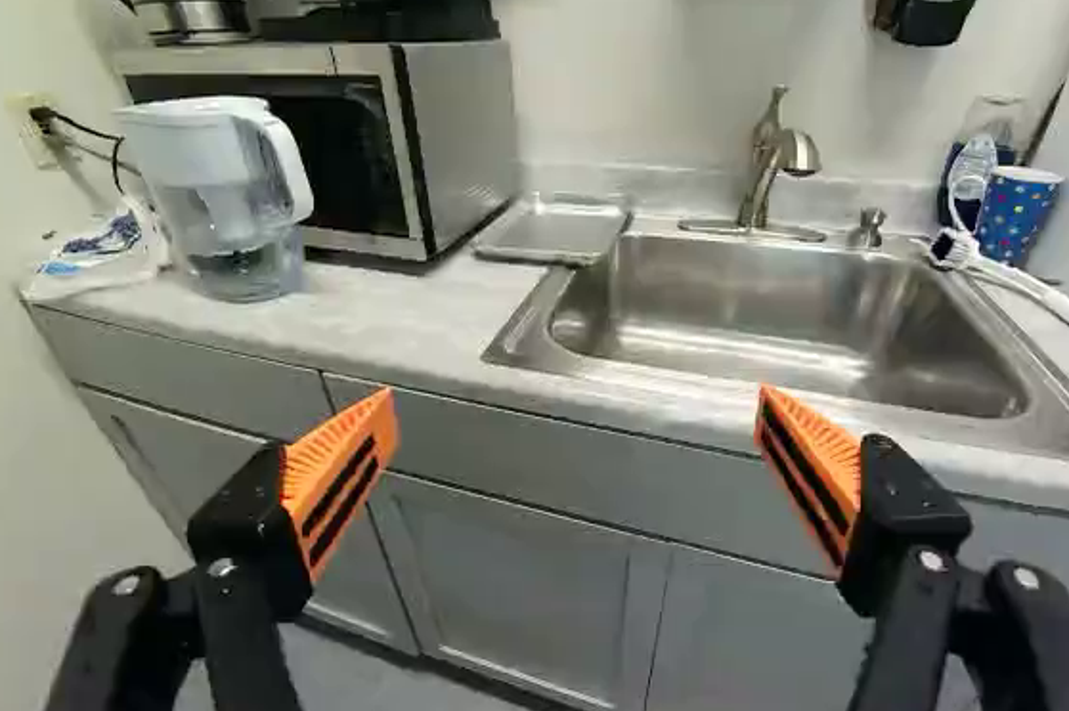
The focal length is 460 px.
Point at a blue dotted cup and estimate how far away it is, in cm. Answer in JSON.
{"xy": [1016, 213], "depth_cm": 65.1}
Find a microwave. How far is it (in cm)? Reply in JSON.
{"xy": [458, 142], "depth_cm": 71.7}
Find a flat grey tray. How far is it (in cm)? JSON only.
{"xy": [549, 228], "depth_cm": 83.2}
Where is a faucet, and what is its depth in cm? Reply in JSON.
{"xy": [765, 180], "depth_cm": 76.0}
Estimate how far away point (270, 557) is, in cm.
11.0
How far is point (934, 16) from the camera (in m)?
0.642
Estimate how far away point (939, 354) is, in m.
0.636
